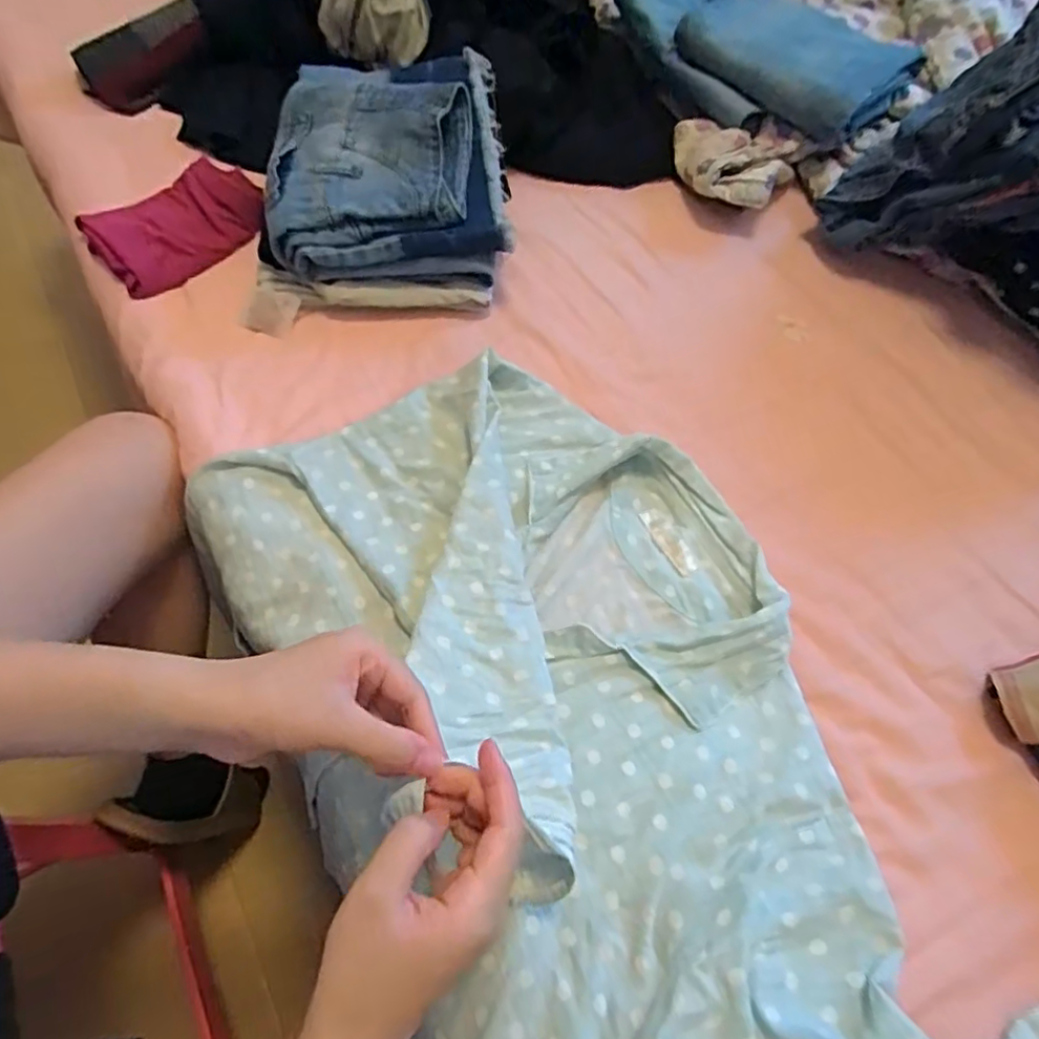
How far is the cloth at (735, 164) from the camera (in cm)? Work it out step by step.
Edge pixels: (673, 155), (794, 176)
True size ≈ 13.5 cm
Size in pixels = √((794 − 673)² + (176 − 155)²) = 123 px
Focal length ≈ 670 px
Depth = focal length × true size / size in pixels = 670 × 13.5 / 123 = 73.5 cm
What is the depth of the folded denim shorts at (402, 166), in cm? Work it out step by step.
Edge pixels: (266, 174), (506, 176)
True size ≈ 22.5 cm
Size in pixels = √((506 − 266)² + (176 − 174)²) = 240 px
Depth = focal length × true size / size in pixels = 670 × 22.5 / 240 = 62.8 cm
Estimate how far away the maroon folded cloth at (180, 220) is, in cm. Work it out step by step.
Edge pixels: (102, 263), (260, 188)
True size ≈ 17.1 cm
Size in pixels = √((260 − 102)² + (263 − 188)²) = 175 px
Depth = focal length × true size / size in pixels = 670 × 17.1 / 175 = 65.5 cm
